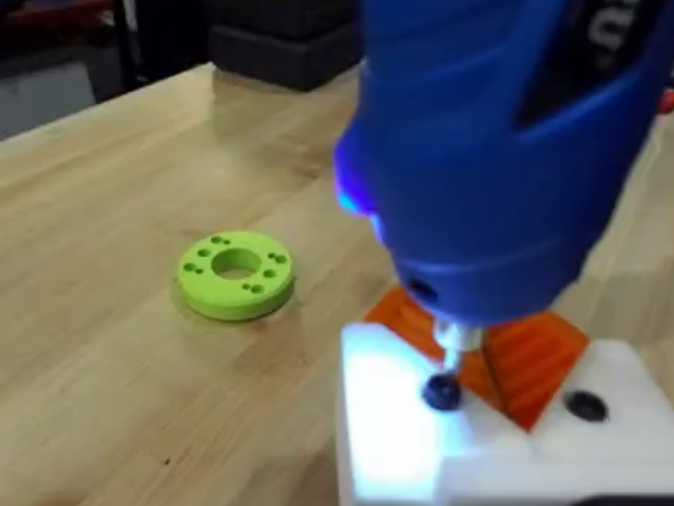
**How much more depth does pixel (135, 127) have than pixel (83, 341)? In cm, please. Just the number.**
26.4

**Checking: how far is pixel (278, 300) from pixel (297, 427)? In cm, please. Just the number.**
10.5

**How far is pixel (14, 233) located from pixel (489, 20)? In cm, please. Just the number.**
48.1

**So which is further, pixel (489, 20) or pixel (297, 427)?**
pixel (297, 427)

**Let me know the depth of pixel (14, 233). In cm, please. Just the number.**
46.6

